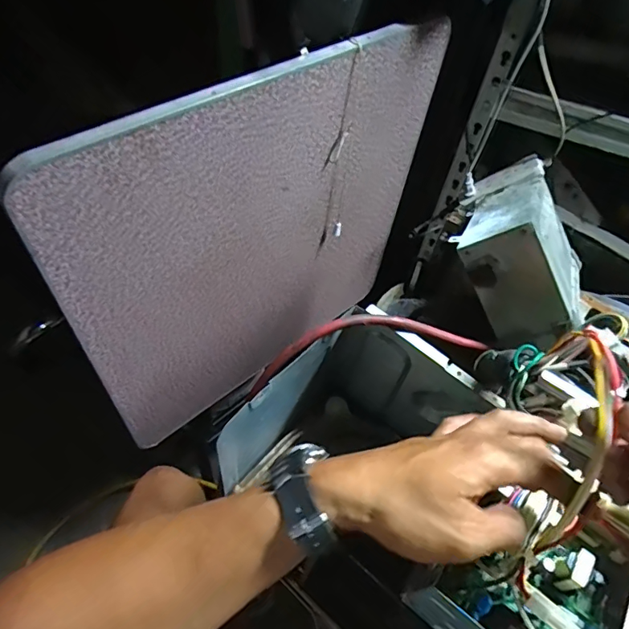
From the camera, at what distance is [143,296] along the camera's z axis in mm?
553

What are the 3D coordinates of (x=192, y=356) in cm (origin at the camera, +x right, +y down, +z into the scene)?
(-18.9, 6.5, 72.9)

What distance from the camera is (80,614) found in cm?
27.1

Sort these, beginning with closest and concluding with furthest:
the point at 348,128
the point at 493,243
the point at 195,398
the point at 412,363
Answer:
1. the point at 493,243
2. the point at 412,363
3. the point at 348,128
4. the point at 195,398

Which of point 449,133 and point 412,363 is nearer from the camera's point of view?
point 412,363

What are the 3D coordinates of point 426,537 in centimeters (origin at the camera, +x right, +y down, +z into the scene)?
(6.1, 12.1, 25.7)

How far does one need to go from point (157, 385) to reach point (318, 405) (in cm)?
26.2

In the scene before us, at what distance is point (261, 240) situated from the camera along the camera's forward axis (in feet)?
2.142

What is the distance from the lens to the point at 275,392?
1.516 feet

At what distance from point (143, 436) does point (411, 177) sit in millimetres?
646

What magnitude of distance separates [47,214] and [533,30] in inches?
25.72

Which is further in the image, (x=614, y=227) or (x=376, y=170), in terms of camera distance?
(x=614, y=227)

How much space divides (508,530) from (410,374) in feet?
0.837

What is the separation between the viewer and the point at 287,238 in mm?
696

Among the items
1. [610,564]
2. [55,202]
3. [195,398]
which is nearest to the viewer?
[610,564]

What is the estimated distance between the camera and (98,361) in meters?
0.575

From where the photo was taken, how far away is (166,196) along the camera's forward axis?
47.9 centimetres

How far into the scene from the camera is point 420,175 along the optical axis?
0.857 meters

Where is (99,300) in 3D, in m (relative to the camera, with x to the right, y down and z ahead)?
(-0.234, -0.016, 0.510)

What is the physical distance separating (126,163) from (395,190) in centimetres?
52.8

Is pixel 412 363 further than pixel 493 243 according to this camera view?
Yes

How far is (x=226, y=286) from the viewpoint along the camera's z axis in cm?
66.9

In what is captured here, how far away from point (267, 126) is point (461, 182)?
0.471 metres
